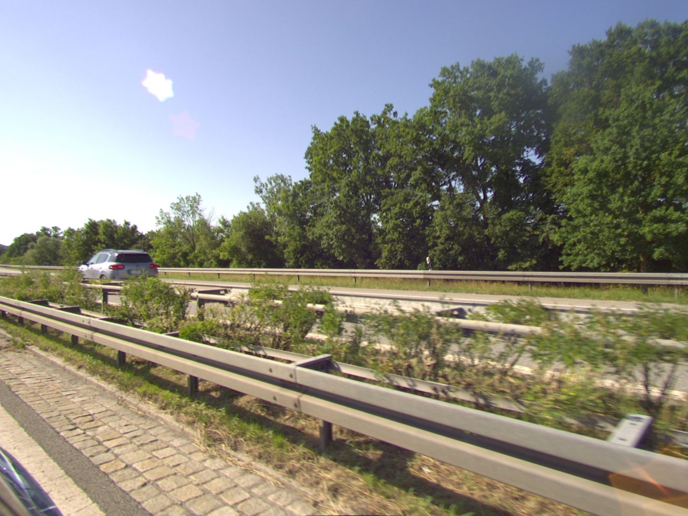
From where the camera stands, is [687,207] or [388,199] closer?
[687,207]

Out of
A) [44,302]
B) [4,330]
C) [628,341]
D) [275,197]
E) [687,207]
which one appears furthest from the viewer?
[275,197]

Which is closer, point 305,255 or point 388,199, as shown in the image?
point 388,199

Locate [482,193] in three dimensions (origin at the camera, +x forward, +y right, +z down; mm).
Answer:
(43027, 14007, -6350)

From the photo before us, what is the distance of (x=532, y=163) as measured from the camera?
37.9 meters

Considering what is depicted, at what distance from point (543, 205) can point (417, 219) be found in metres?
12.5

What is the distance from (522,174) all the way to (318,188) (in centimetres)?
2491

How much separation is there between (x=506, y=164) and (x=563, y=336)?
3544 centimetres

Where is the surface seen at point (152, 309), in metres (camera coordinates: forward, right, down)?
(9.86, -4.35, 1.15)

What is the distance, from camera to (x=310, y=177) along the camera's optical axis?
2223 inches

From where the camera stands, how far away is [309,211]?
5709 centimetres

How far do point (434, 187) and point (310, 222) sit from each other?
18.9m

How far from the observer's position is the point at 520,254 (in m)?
35.7

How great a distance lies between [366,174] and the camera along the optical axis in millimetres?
49509

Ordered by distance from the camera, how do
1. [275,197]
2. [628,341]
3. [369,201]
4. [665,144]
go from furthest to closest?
[275,197], [369,201], [665,144], [628,341]

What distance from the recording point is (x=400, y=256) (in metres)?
46.0

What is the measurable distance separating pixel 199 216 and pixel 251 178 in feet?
52.9

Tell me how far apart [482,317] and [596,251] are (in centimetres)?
2495

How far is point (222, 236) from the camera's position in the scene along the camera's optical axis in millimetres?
75267

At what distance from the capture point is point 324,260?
52.4 m

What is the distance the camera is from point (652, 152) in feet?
82.4

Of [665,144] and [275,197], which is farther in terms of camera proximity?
[275,197]

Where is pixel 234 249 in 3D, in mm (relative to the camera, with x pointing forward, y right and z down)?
(60715, -15342, -1153)
